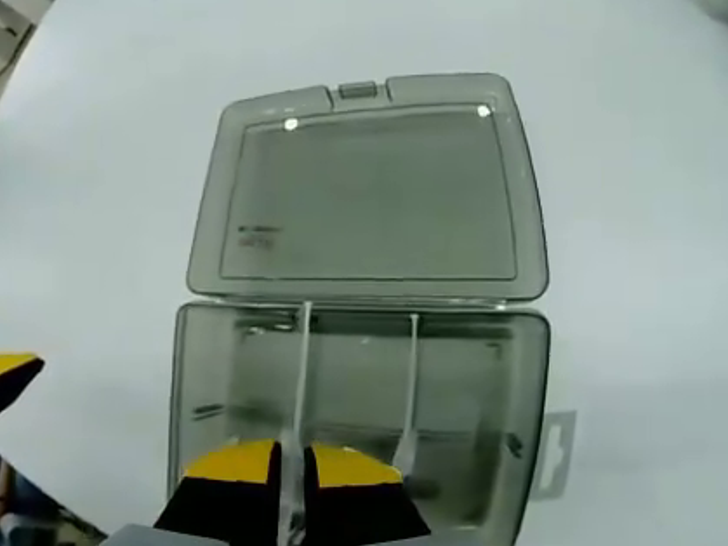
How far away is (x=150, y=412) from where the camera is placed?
196mm

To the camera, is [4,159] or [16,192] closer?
[16,192]

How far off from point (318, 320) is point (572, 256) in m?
0.14

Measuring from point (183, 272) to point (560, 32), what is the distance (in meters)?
0.31

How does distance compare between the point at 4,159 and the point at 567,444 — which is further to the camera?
the point at 4,159

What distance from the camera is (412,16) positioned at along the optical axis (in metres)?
0.22

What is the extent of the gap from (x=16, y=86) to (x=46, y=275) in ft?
1.62

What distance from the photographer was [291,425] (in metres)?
0.18

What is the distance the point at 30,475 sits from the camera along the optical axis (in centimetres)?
20.7

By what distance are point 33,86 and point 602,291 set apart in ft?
2.35

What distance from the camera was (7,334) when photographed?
9.59 inches

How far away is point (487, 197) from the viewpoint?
160mm

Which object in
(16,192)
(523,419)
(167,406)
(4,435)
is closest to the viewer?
(523,419)

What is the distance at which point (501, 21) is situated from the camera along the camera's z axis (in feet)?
0.67

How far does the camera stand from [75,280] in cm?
23.1

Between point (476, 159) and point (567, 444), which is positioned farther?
point (476, 159)

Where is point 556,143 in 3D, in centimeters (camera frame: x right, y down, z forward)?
(11.4, -7.3, 18.3)

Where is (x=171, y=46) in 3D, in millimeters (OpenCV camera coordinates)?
(-171, -220, 265)

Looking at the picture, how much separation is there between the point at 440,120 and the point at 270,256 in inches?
4.31

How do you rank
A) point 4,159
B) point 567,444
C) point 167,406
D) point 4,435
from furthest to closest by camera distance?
1. point 4,159
2. point 4,435
3. point 167,406
4. point 567,444

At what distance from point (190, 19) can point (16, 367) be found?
0.34 metres

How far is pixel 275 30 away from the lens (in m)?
0.24

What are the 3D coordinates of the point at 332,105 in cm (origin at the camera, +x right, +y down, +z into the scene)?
(-1.4, -9.0, 18.3)
